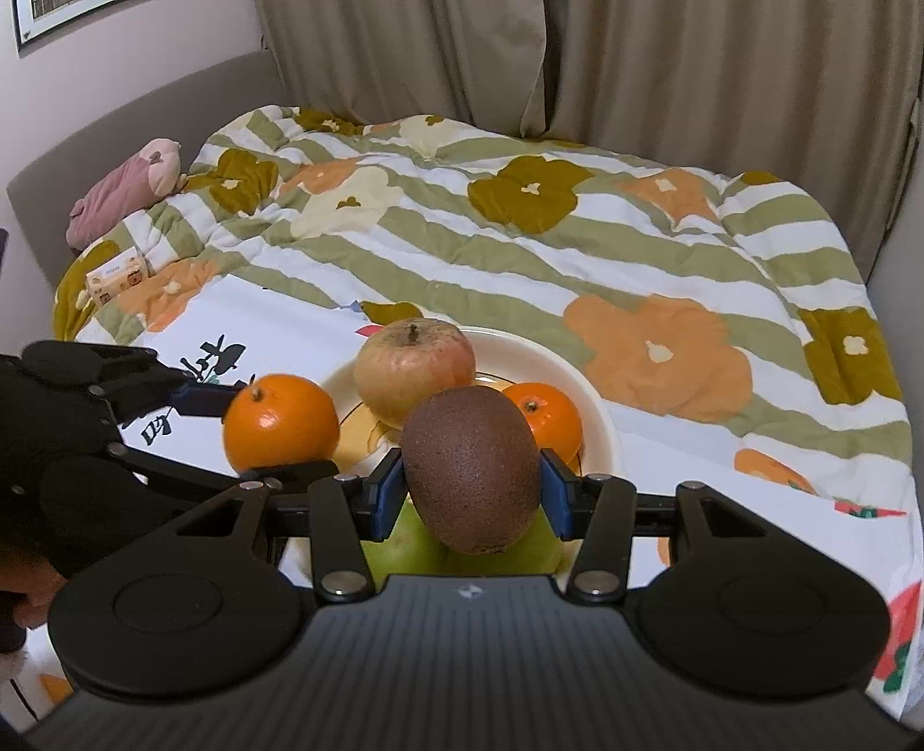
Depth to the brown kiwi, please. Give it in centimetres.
About 12.3 cm.
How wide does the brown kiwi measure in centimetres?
The brown kiwi: about 4.1 cm.
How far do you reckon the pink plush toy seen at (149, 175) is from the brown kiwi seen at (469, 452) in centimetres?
Just about 118.0 cm.
